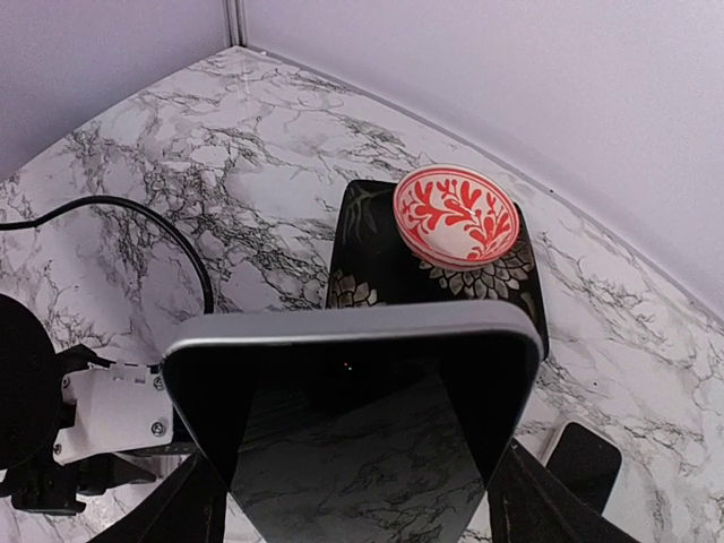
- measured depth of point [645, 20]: 26.5 cm
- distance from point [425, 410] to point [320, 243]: 31.7 cm
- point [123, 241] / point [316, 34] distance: 45.4 cm
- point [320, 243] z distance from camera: 38.2 cm
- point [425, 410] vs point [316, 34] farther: Point [316, 34]
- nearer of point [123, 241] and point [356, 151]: Point [123, 241]
